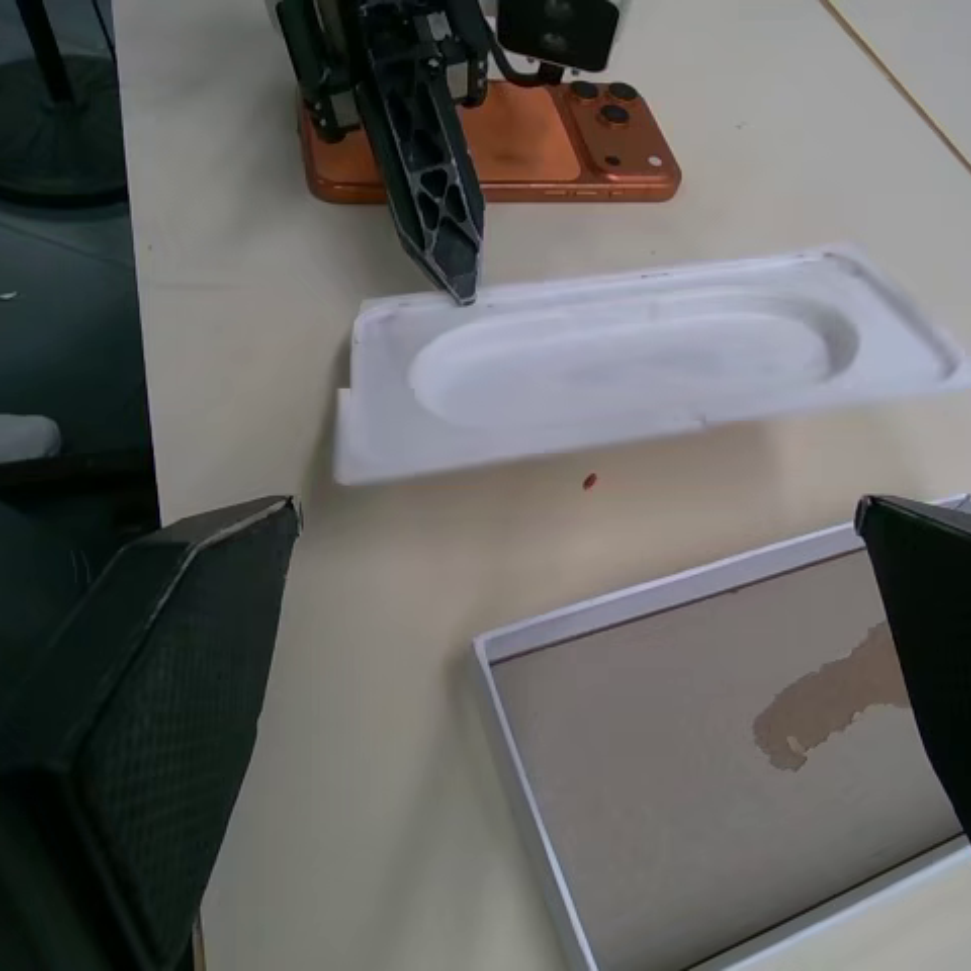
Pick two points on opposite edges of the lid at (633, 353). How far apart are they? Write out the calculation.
True size ~ 19.4 cm
Opposite edges: (341, 395), (920, 313)
Size in the image = sqrt((920 - 341)**2 + (395 - 313)**2) = 585 px
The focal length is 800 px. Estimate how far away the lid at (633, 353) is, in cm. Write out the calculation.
Depth = focal length * true size / size in the image = 800 * 19.4 / 585 = 26.5 cm
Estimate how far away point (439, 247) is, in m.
0.251
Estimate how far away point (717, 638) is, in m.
0.226
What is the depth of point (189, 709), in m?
0.067
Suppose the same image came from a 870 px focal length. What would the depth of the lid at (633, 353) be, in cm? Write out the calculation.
Depth = focal length * true size / size in the image = 870 * 19.4 / 585 = 28.9 cm
